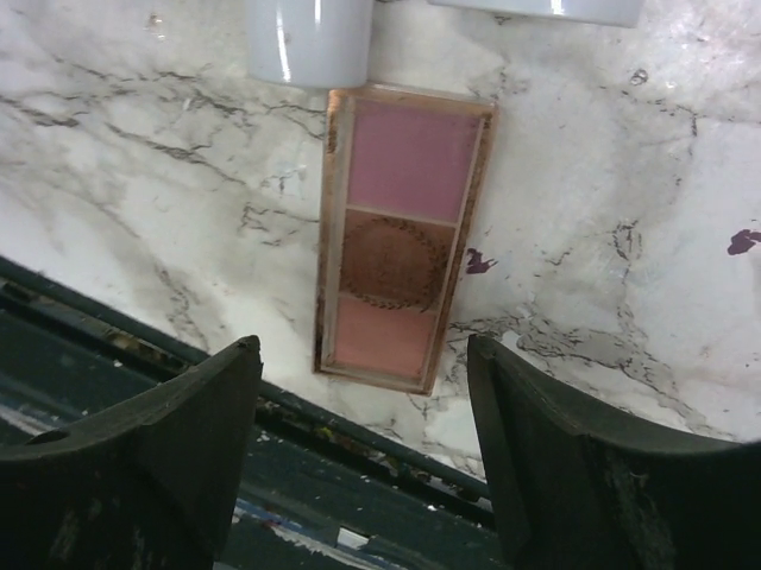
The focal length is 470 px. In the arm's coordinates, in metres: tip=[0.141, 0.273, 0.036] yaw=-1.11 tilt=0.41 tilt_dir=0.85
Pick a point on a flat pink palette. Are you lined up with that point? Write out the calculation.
Flat pink palette: pixel (402, 238)
Going straight down, the gripper lands at: (375, 321)
Error right in the image ≈ 0.010 m
Error up in the image ≈ 0.032 m
Image right, in the arm's axes = (cos(yaw), sin(yaw)) = (cos(-1.11), sin(-1.11)) = (0.445, -0.896)
Image up, in the arm's axes = (-sin(yaw), cos(yaw)) = (0.896, 0.445)
Move = error right × image right + error up × image up = 0.010 × (0.445, -0.896) + 0.032 × (0.896, 0.445) = (0.033, 0.005) m
Goal = tip + move = (0.141, 0.273) + (0.033, 0.005) = (0.174, 0.278) m
Length of the move = √(0.033² + 0.005²) = 0.033 m
Lined up (within 0.02 m)? 0.033 ≥ 0.02, so no
